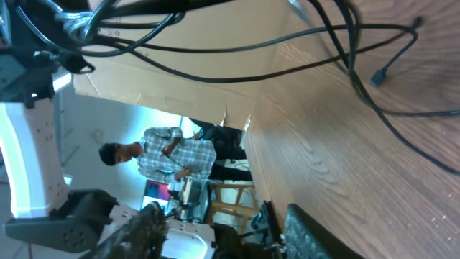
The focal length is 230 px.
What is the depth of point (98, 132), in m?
3.96
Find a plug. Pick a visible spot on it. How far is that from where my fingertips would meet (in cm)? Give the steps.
Where the fingertips would meet: at (227, 214), depth ≈ 9.5 cm
Plug: at (379, 76), depth ≈ 35.1 cm
Forward = object depth - fingertip depth = 35.1 - 9.5 = 25.6 cm
Right of the fingertips ≈ 22.9 cm
Down from the fingertips ≈ -11.3 cm
Distance = √(forward² + right² + down²) = √(25.6² + 22.9² + (-11.3)²) = 36.2 cm
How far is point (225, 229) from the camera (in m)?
0.47
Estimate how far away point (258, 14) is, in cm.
80.4
